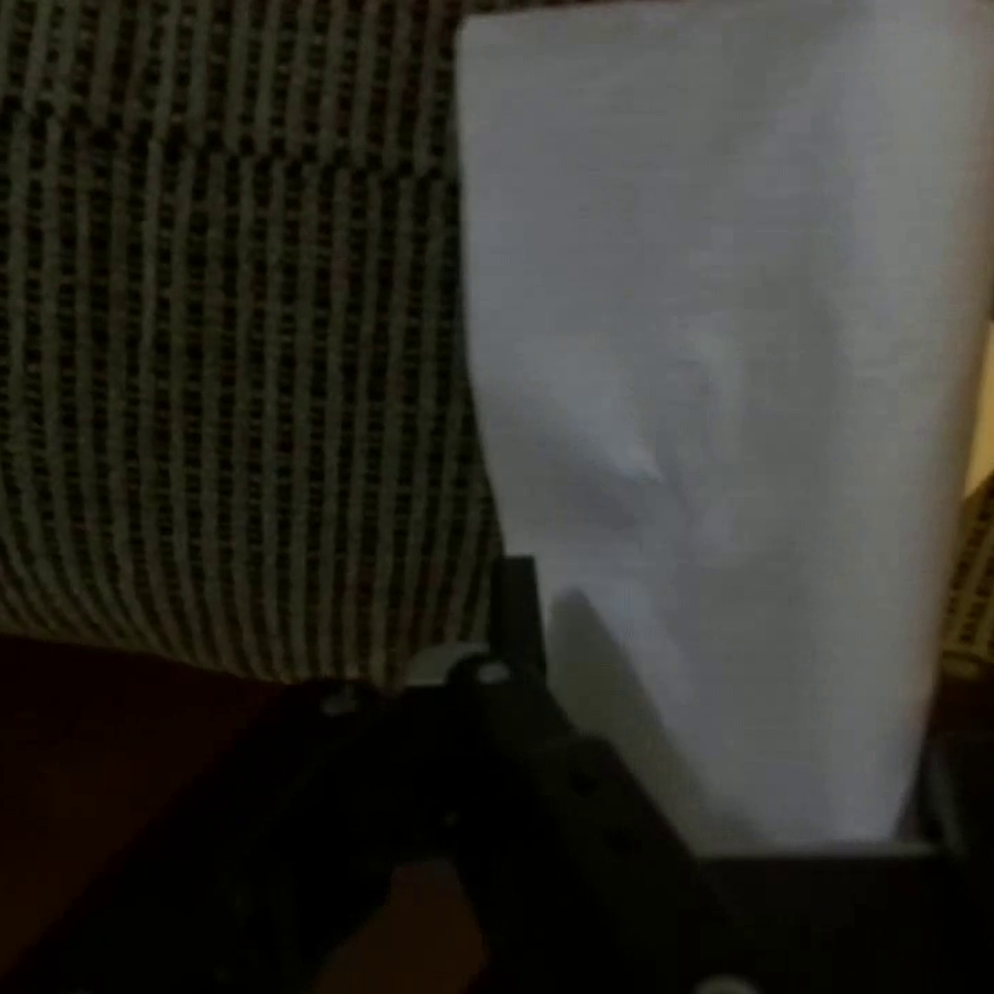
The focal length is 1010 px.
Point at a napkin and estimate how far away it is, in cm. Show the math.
Pixel: (743, 303)
Edge pixels: (478, 427), (969, 427)
Span in the image = 969 - 478 = 491 px
Physical span ≈ 6.8 cm
Distance = focal length × physical span / span in the image = 1010 × 6.8 / 491 = 14.0 cm
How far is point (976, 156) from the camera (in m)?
0.123
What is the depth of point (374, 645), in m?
0.200
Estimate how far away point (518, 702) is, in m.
0.118
